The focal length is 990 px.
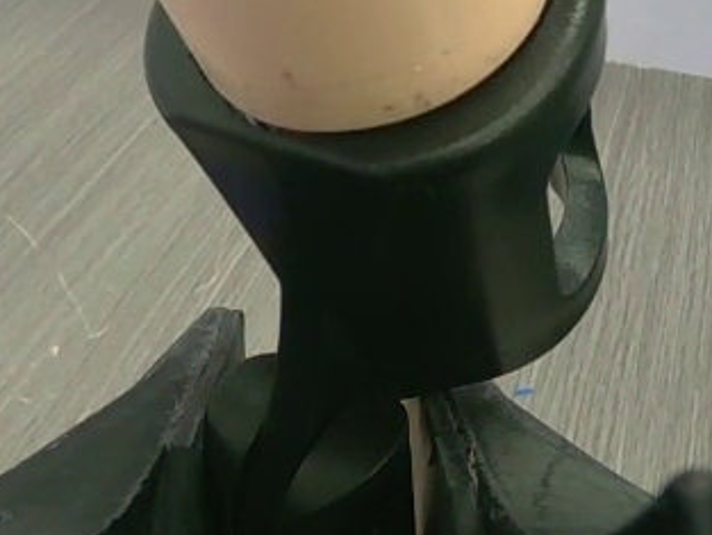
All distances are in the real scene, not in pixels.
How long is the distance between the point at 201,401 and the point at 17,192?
38.3cm

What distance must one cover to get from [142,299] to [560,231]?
12.96 inches

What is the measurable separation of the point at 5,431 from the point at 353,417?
279 millimetres

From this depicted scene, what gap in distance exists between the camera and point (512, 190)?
0.267 ft

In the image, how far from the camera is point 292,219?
84 millimetres

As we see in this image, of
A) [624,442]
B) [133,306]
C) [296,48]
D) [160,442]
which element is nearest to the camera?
[296,48]

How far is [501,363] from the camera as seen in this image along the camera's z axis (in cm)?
9.8

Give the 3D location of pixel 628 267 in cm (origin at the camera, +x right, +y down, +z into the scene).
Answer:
(11.5, 0.0, 41.7)

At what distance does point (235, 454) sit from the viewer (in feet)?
0.353

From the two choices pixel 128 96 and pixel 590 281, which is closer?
pixel 590 281

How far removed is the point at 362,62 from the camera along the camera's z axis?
73mm

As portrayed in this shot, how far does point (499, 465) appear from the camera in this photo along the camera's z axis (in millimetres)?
89

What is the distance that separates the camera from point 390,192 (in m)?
0.078

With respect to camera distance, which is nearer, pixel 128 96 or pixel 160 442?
pixel 160 442

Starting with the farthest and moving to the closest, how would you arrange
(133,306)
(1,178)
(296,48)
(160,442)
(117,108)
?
1. (117,108)
2. (1,178)
3. (133,306)
4. (160,442)
5. (296,48)

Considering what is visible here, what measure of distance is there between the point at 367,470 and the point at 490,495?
0.085ft

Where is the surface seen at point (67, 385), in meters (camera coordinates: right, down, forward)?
(-0.108, 0.044, 0.368)

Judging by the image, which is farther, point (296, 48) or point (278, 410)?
point (278, 410)

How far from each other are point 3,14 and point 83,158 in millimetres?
179

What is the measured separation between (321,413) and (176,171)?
385mm

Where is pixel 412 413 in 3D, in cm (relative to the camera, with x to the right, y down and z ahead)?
(0.6, 1.6, 11.2)

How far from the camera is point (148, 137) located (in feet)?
1.618

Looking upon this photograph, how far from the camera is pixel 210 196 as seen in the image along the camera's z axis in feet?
1.494
